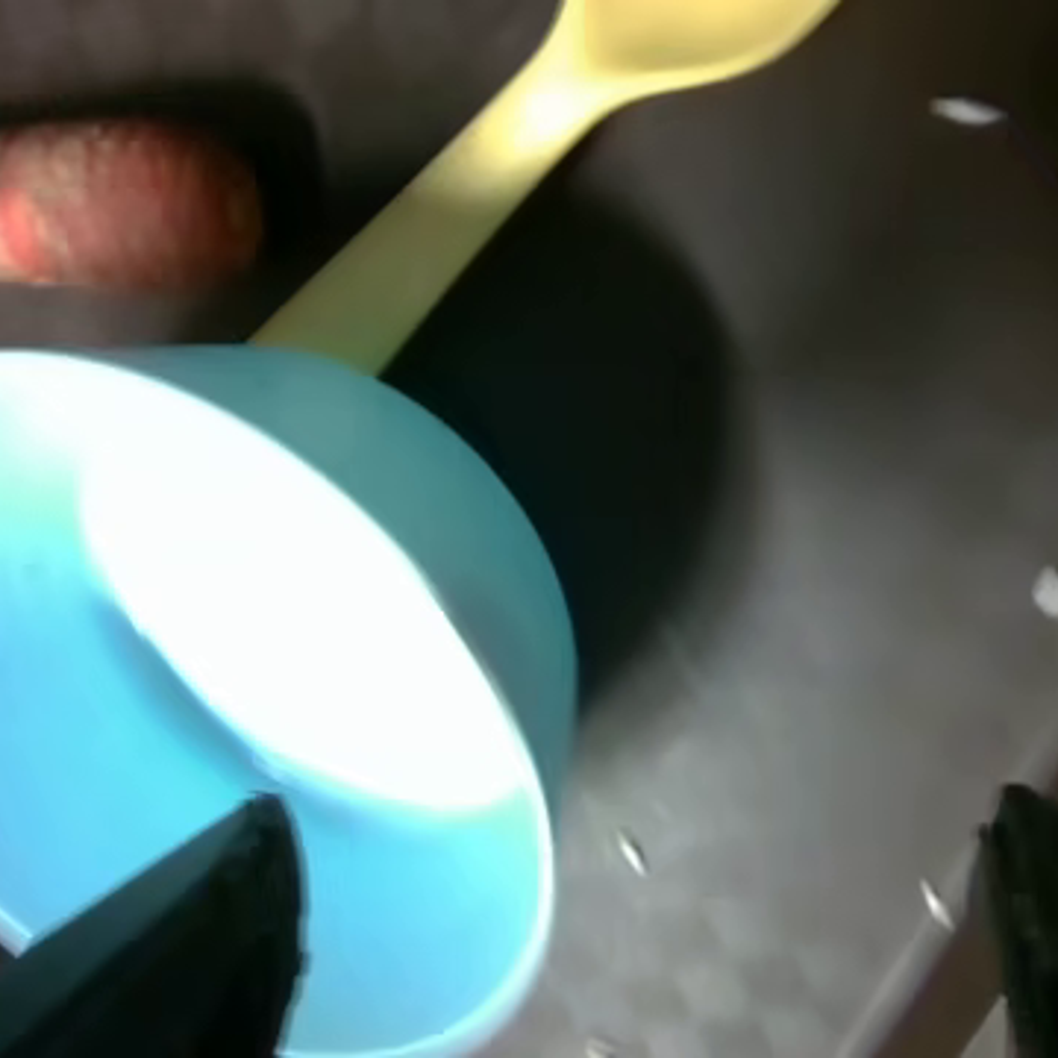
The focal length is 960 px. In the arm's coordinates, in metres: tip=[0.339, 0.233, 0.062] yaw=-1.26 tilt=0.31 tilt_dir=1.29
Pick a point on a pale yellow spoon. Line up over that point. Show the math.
Pale yellow spoon: pixel (627, 48)
Spot straight below the gripper: (731, 632)
Offset right in the image ≈ -0.016 m
Offset up in the image ≈ 0.088 m
Image right, in the arm's axes = (cos(yaw), sin(yaw)) = (cos(-1.26), sin(-1.26)) = (0.306, -0.952)
Image up, in the arm's axes = (-sin(yaw), cos(yaw)) = (0.952, 0.306)
Move = offset right × image right + offset up × image up = -0.016 × (0.306, -0.952) + 0.088 × (0.952, 0.306) = (0.079, 0.042) m
Goal = tip + move = (0.339, 0.233) + (0.079, 0.042) = (0.418, 0.275) m
Length of the move = √(0.079² + 0.042²) = 0.089 m
Lined up before moving (within 0.02 m)? 0.089 ≥ 0.02, so no
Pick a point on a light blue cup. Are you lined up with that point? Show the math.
Light blue cup: pixel (33, 739)
Spot straight below the gripper: (731, 632)
Offset right in the image ≈ -0.118 m
Offset up in the image ≈ -0.021 m
Image right, in the arm's axes = (cos(yaw), sin(yaw)) = (cos(-1.26), sin(-1.26)) = (0.306, -0.952)
Image up, in the arm's axes = (-sin(yaw), cos(yaw)) = (0.952, 0.306)
Move = offset right × image right + offset up × image up = -0.118 × (0.306, -0.952) + (-0.021) × (0.952, 0.306) = (-0.056, 0.106) m
Goal = tip + move = (0.339, 0.233) + (-0.056, 0.106) = (0.283, 0.339) m
Length of the move = √((-0.056)² + 0.106²) = 0.120 m
Lined up (within 0.02 m)? 0.120 ≥ 0.02, so no
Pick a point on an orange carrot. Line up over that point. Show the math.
Orange carrot: pixel (92, 204)
Spot straight below the gripper: (731, 632)
Offset right in the image ≈ -0.098 m
Offset up in the image ≈ 0.068 m
Image right, in the arm's axes = (cos(yaw), sin(yaw)) = (cos(-1.26), sin(-1.26)) = (0.306, -0.952)
Image up, in the arm's axes = (-sin(yaw), cos(yaw)) = (0.952, 0.306)
Move = offset right × image right + offset up × image up = -0.098 × (0.306, -0.952) + 0.068 × (0.952, 0.306) = (0.035, 0.114) m
Goal = tip + move = (0.339, 0.233) + (0.035, 0.114) = (0.374, 0.347) m
Length of the move = √(0.035² + 0.114²) = 0.119 m
Lined up before moving (within 0.02 m)? 0.119 ≥ 0.02, so no
